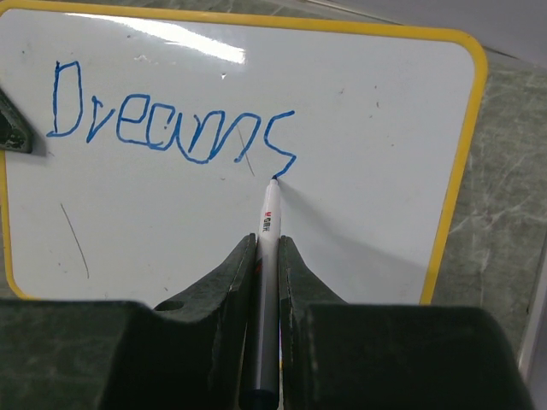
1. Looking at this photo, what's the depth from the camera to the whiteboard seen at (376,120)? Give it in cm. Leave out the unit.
17.0
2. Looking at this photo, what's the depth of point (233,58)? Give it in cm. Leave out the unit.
17.7
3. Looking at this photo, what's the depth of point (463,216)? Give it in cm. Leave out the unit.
43.9
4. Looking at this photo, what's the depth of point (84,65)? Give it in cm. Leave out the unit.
19.9
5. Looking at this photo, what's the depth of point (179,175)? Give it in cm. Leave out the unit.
19.9
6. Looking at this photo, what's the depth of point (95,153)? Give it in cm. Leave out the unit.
20.9
